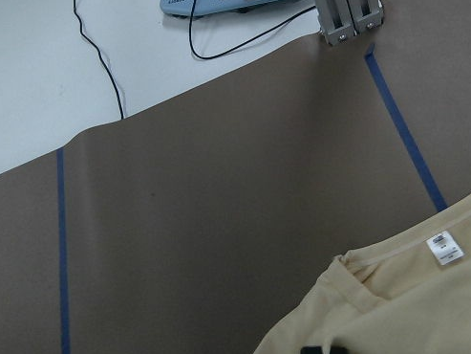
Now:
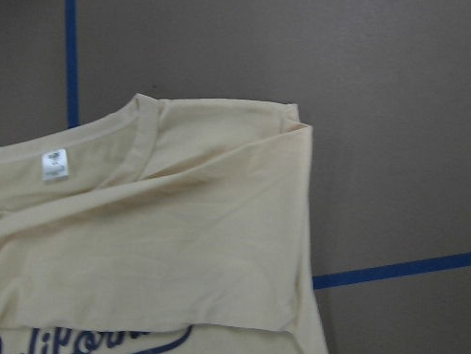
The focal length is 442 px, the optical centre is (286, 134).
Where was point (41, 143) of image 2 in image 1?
[419, 229]
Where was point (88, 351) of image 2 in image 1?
out of view
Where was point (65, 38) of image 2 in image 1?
[400, 130]
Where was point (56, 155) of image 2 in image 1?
[441, 238]
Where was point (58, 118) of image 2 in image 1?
[426, 202]
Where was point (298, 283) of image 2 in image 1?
out of view
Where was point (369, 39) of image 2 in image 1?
out of view
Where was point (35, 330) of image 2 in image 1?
out of view
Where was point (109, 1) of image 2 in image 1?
[428, 87]
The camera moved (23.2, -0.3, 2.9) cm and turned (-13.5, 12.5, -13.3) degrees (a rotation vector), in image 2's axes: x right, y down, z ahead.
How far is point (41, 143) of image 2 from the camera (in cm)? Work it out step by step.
Match in image 1: (419, 229)
Lens distortion: small
Corrected for the turn = (419, 229) rotated by (13.5, -12.5, 13.3) degrees = (305, 138)
Parallax in x = 305 - 41 = 264 px
Pixels from centre = 305 - 286 = 19 px
Depth = (focal length * move right - pixels from centre * move ahead) / parallax = (442 * 23.2 - 19 * 2.9) / 264 = (10254.4 - 55.1) / 264 = 10199.3 / 264 = 38.6 cm
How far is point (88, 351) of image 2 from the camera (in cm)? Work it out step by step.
Match in image 1: out of view, so can't triangulate
Estimated depth: about 34.5 cm
